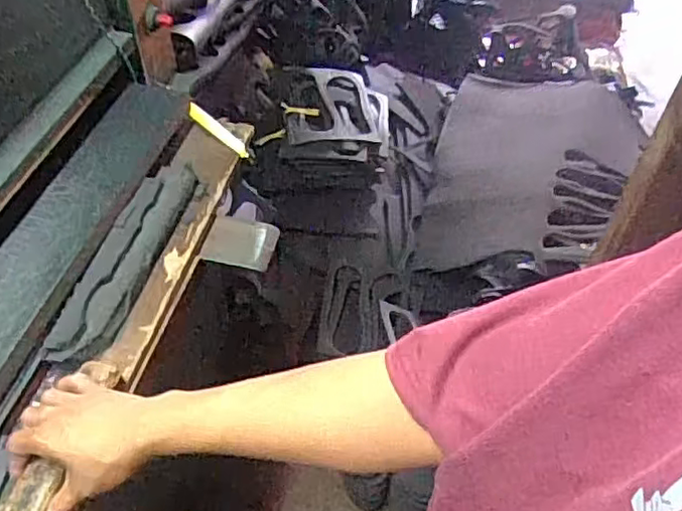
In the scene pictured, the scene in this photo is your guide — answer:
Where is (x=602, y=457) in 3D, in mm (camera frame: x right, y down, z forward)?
(133, 103, 320)

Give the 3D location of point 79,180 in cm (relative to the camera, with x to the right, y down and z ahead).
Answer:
(-30.1, -8.6, 73.7)

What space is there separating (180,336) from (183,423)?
44.43 inches

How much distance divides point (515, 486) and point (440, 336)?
9.8cm

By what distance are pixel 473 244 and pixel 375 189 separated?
328mm

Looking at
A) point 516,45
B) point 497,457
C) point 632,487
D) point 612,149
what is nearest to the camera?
point 632,487

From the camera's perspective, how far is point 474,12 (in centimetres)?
265.6

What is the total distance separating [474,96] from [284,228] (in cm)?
79.9

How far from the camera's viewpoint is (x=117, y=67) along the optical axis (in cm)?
81.7

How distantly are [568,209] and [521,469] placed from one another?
4.825ft

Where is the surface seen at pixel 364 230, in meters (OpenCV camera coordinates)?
(0.067, -0.071, 1.820)

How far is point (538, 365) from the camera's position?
0.356m

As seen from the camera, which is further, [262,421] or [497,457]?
[262,421]

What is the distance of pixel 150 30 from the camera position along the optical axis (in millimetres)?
924

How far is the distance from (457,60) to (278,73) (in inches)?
40.38

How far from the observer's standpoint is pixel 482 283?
66.30 inches

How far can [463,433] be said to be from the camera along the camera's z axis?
37.5cm

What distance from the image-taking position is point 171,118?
0.873 metres

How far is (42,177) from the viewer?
708mm

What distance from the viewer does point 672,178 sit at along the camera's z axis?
98.9 cm

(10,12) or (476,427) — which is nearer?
(476,427)

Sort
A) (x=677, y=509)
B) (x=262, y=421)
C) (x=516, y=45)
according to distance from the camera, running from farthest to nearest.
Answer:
(x=516, y=45)
(x=262, y=421)
(x=677, y=509)

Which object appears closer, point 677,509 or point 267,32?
point 677,509
